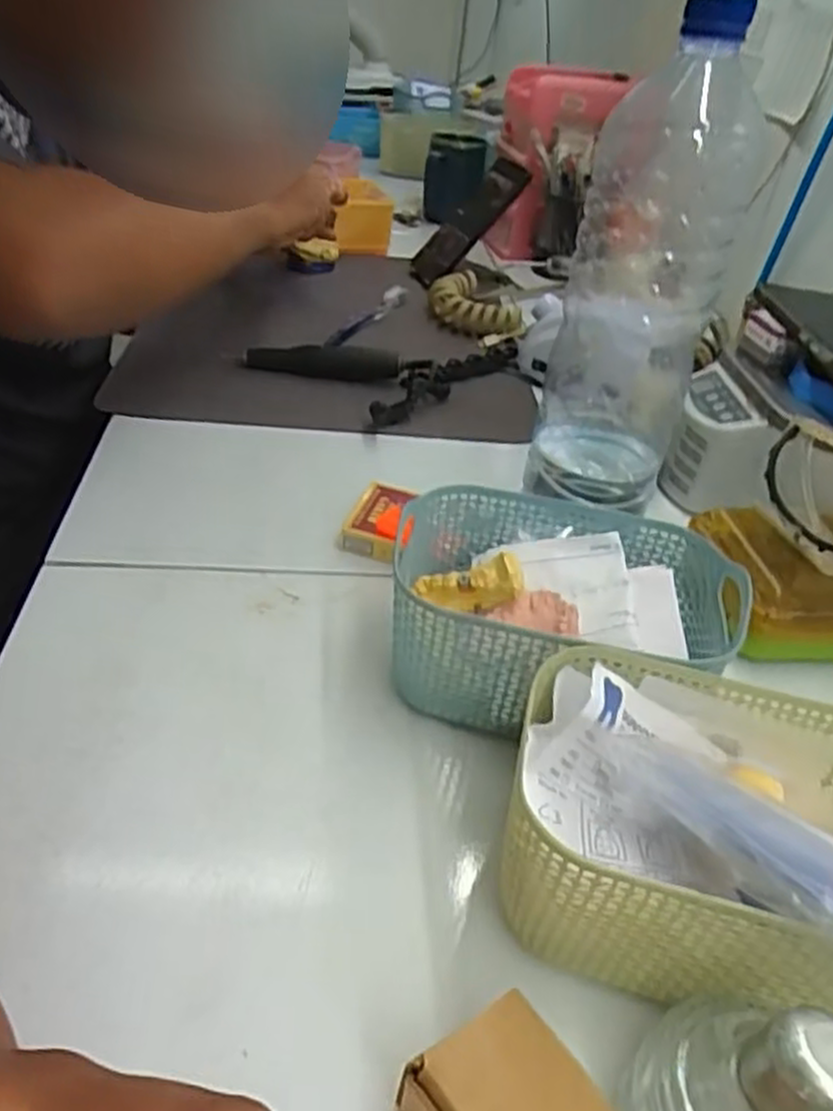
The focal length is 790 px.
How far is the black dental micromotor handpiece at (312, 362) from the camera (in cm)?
74.4
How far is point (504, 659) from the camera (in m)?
0.393
